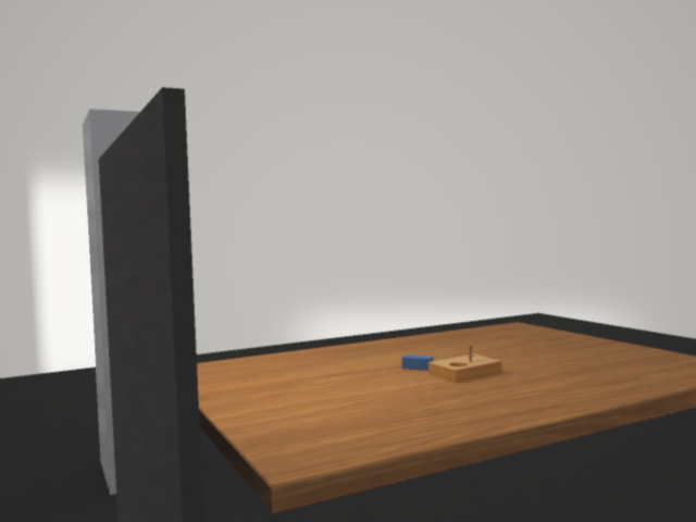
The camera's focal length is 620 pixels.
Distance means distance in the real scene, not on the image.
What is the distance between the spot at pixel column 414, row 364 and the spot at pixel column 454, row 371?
roughly 108 millimetres
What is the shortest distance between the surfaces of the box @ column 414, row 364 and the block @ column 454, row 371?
roughly 18 millimetres
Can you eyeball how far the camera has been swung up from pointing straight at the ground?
roughly 86°
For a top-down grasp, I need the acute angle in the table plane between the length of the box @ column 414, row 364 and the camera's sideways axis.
roughly 23°
